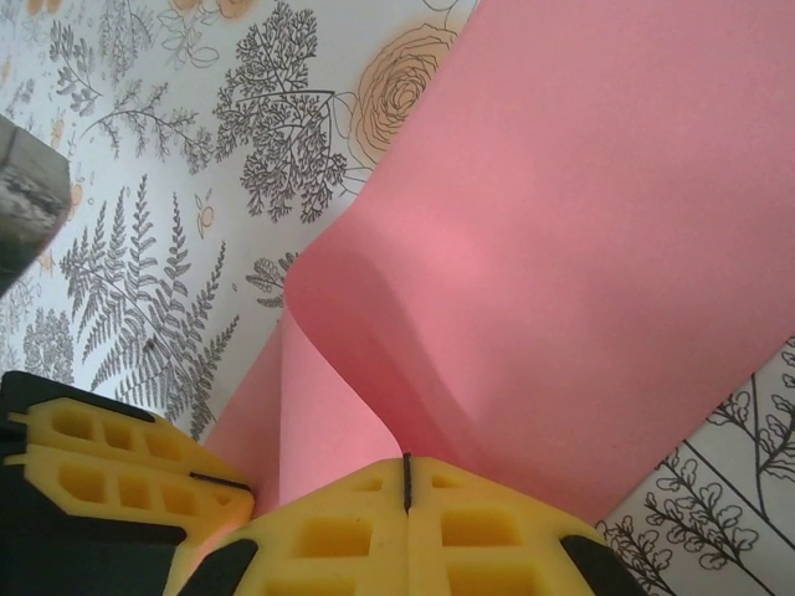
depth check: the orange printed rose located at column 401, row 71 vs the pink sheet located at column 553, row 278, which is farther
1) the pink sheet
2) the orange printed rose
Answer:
2) the orange printed rose
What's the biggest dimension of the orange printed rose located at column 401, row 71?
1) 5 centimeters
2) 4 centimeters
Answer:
2) 4 centimeters
